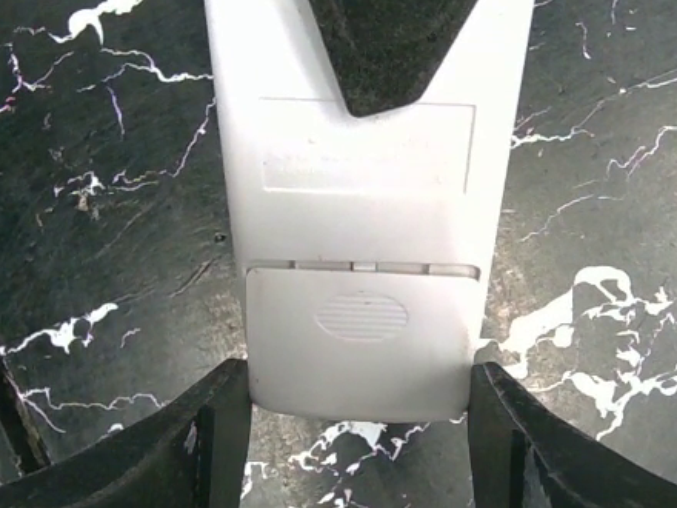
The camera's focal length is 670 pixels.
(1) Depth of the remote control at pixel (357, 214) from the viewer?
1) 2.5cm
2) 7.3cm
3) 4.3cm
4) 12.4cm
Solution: 4
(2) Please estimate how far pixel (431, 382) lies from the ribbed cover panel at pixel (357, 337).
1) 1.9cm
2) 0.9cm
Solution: 1
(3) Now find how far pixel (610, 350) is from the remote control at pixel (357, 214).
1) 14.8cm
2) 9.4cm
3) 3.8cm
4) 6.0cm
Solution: 1
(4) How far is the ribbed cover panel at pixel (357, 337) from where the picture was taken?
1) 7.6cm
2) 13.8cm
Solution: 2
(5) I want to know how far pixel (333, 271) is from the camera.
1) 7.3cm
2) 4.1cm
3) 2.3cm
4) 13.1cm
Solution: 4
